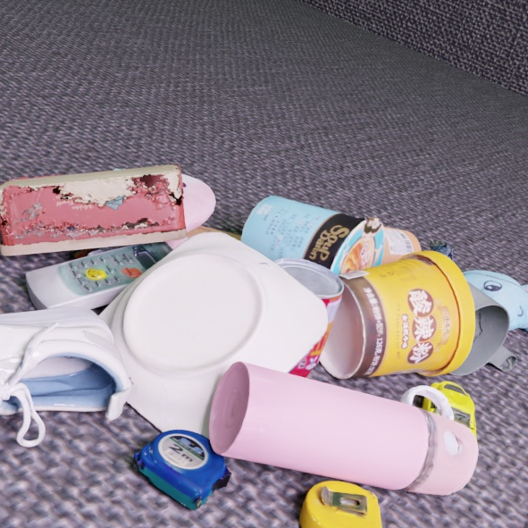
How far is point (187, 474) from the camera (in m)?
0.546
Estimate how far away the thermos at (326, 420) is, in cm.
59.9
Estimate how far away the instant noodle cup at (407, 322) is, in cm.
75.3
